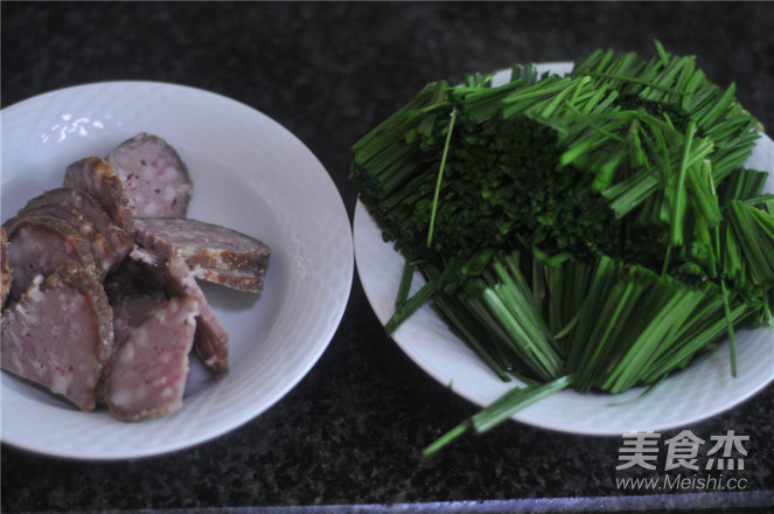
Give me the depth of the surface at <369, 167>. Measure in inches. Digits only.
21.8
Give me the depth of the surface at <230, 380>. Measure in inches. Digits only.
20.8
Give me the depth of the sliced cured meat at pixel <207, 250>. Measure in inches. Digits only.
21.7
Give me the depth of the surface at <478, 49>. Measure in inches. Digits only.
29.2
